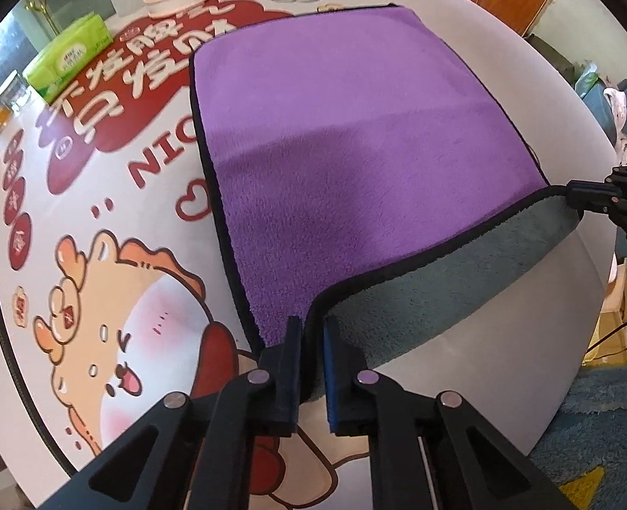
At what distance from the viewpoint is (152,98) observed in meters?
0.186

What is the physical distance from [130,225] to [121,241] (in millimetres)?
13

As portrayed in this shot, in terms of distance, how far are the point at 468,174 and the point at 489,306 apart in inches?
3.93

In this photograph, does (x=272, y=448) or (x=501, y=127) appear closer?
(x=272, y=448)

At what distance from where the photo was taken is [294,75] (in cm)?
18.9

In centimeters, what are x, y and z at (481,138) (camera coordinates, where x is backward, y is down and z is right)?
(-18.9, -10.2, 14.9)

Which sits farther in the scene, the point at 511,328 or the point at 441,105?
the point at 441,105

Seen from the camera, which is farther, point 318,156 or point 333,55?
point 333,55

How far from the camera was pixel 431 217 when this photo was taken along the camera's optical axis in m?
0.167

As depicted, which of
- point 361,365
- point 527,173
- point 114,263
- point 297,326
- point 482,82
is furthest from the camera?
point 482,82

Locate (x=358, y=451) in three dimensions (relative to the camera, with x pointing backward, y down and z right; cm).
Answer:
(-13.6, 12.3, 2.9)

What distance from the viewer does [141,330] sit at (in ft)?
0.472

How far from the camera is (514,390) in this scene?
5.81 inches

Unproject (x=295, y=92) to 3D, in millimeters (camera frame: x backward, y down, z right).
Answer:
(-185, -127, -14)

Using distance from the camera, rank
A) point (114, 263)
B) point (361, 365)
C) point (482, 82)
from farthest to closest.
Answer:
point (482, 82), point (114, 263), point (361, 365)

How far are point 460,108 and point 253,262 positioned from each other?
0.224 metres

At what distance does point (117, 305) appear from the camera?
0.479ft

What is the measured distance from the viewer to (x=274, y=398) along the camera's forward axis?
0.074 metres

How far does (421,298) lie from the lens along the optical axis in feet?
0.468

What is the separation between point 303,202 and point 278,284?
0.170ft

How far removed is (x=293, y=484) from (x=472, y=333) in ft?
0.511

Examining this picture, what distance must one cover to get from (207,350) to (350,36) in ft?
1.003

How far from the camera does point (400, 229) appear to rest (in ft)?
0.537
